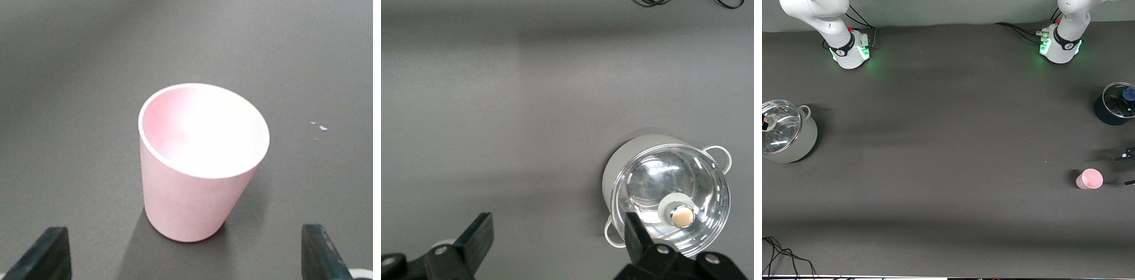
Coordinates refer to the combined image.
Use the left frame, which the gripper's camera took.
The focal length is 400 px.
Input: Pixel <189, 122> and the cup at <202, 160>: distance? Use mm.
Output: about 31 millimetres
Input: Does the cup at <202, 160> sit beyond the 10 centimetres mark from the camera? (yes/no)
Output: yes
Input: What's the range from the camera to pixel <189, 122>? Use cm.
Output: about 26.8 centimetres
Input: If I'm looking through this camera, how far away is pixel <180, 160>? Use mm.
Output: about 279 millimetres
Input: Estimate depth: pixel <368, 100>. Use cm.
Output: about 41.5 centimetres
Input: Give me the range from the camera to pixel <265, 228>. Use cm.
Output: about 28.6 centimetres
